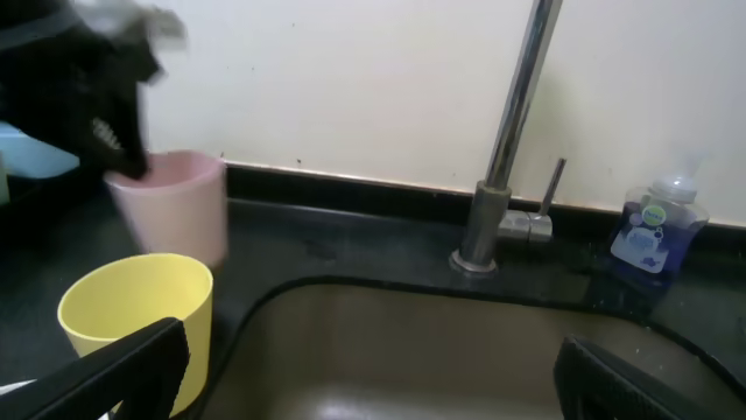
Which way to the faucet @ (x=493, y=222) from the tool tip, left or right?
Right!
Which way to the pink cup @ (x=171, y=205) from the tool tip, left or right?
Left!
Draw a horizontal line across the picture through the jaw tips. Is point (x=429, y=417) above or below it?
Point (x=429, y=417) appears below the jaw tips in the picture.
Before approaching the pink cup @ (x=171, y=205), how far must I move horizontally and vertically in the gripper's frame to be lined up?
Go 0.145 m left and 0.049 m down.
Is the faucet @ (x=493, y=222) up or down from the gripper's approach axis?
You'd move down.
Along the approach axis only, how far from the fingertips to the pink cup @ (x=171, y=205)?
The pink cup @ (x=171, y=205): 0.165 m.
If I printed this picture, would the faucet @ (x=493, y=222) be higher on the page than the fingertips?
Yes.
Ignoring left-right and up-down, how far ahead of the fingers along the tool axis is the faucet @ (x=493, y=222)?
I'd say 0.278 m.
